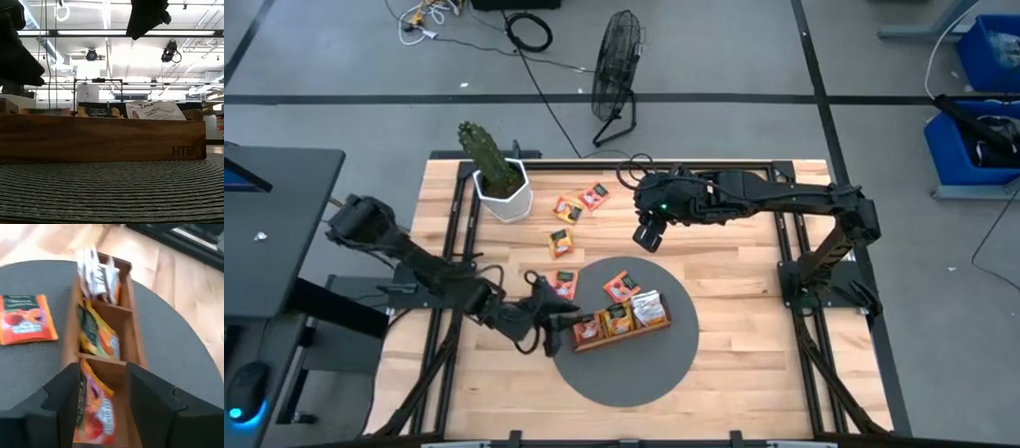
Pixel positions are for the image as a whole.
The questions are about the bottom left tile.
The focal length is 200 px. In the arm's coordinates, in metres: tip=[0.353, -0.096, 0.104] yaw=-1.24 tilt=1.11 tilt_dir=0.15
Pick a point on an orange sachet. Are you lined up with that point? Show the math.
Orange sachet: at (94, 411)
Going straight down, the gripper lands at: (59, 431)
Error right in the picture: about 0.021 m
Error up in the picture: about 0.009 m
Picture right, in the arm's axes = (cos(yaw), sin(yaw)) = (cos(-1.24), sin(-1.24)) = (0.325, -0.946)
Picture up, in the arm's axes = (-sin(yaw), cos(yaw)) = (0.946, 0.325)
Move = error right * picture right + error up * picture up = 0.021 * (0.325, -0.946) + 0.009 * (0.946, 0.325) = (0.015, -0.017) m
Target = tip + move = (0.353, -0.096) + (0.015, -0.017) = (0.368, -0.113) m
Distance to move = sqrt(0.015^2 + (-0.017)^2) = 0.023 m
Lined up (within 0.02 m)? 0.023 >= 0.02, so no
